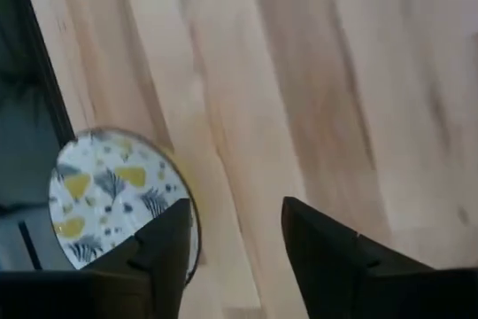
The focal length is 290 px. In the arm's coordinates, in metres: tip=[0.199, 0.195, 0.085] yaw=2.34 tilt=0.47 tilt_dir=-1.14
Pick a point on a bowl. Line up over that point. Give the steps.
Bowl: pixel (111, 206)
Where the gripper would land: (286, 164)
Error right in the image: about -0.111 m
Error up in the image: about -0.033 m
Image right, in the arm's axes = (cos(yaw), sin(yaw)) = (cos(2.34), sin(2.34)) = (-0.696, 0.718)
Image up, in the arm's axes = (-sin(yaw), cos(yaw)) = (-0.718, -0.696)
Move = error right * image right + error up * image up = -0.111 * (-0.696, 0.718) + (-0.033) * (-0.718, -0.696) = (0.101, -0.057) m
Target = tip + move = (0.199, 0.195) + (0.101, -0.057) = (0.300, 0.138) m
Length of the move = sqrt(0.101^2 + (-0.057)^2) = 0.116 m
Already lined up (within 0.02 m)? 0.116 >= 0.02, so no
